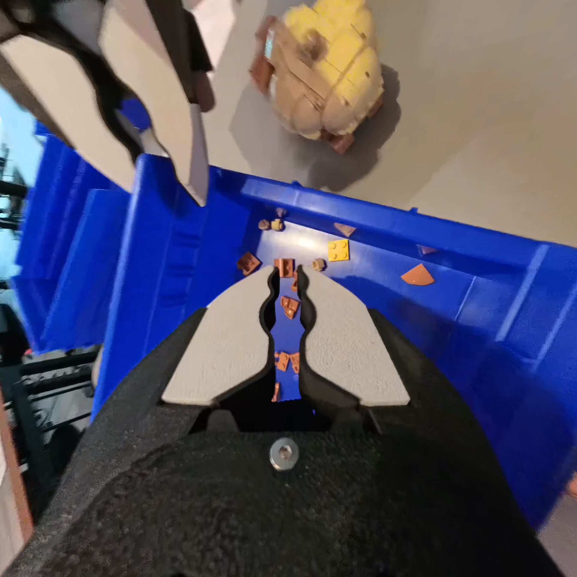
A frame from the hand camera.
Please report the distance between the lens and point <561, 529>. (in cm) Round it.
14
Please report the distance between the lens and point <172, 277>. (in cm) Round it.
18
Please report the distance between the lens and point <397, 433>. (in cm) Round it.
6
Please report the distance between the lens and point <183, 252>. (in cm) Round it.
18
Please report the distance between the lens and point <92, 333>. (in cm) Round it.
41
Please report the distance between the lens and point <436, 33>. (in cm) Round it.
18
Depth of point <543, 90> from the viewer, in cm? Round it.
15
